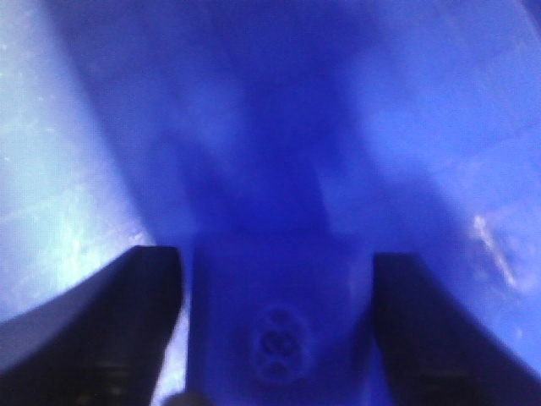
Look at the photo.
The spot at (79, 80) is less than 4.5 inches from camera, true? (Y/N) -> N
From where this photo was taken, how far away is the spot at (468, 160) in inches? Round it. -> It's roughly 6 inches from the lens.
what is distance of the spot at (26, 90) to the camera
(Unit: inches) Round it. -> Roughly 7 inches from the viewpoint.
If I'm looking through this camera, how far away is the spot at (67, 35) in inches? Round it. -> Around 6 inches.
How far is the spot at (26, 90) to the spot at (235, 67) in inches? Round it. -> I'd say 3 inches.
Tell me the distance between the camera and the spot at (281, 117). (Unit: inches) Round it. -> 7 inches.
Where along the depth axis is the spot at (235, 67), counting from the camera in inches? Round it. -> The depth is 7 inches.
